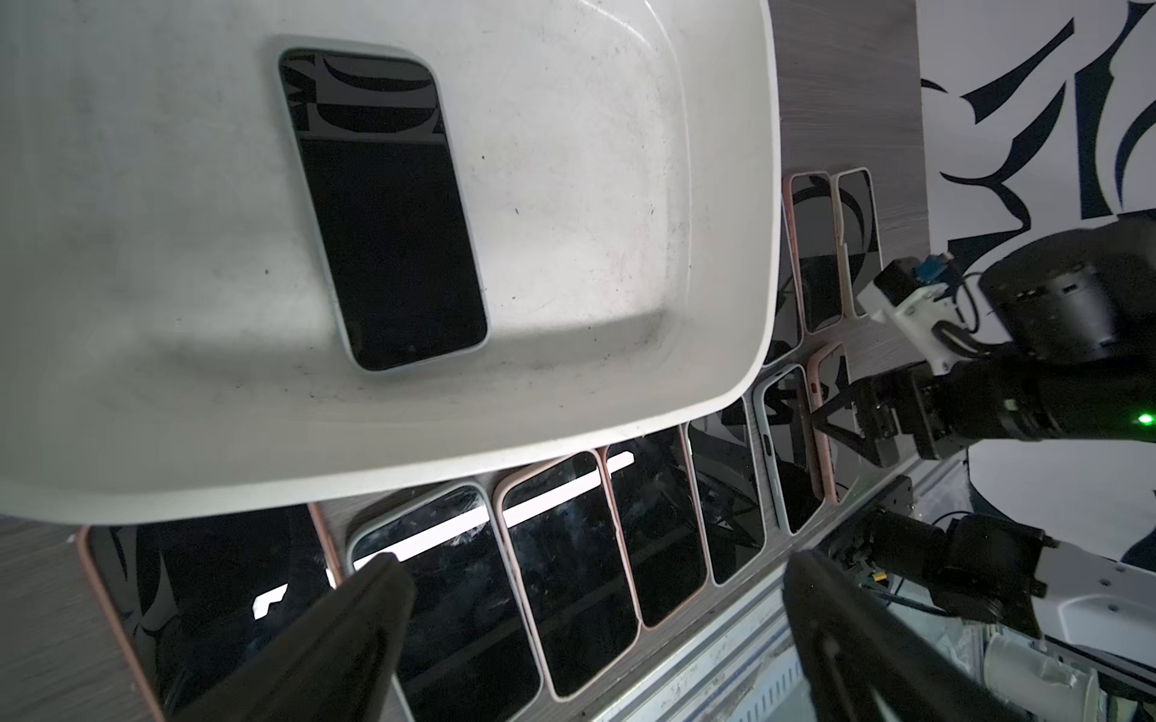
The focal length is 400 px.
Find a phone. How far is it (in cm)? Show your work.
Location: (367, 114)
Endpoints: (315, 215), (456, 181)
Size in the image = sqrt((456 - 315)**2 + (215 - 181)**2) = 145 px
Actual size ~ 7.2 cm
Distance from the camera = focal length * actual size / size in the image = 400 * 7.2 / 145 = 19.9 cm
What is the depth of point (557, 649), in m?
0.270
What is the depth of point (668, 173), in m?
0.309
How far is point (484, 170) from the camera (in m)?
0.238
